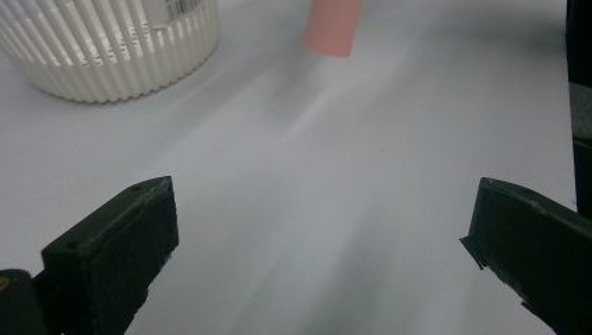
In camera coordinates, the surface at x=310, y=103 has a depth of 227 mm.
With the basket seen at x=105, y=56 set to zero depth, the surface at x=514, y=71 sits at 99 mm.
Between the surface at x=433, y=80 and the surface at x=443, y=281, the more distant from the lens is the surface at x=433, y=80.
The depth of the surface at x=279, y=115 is 217 mm.
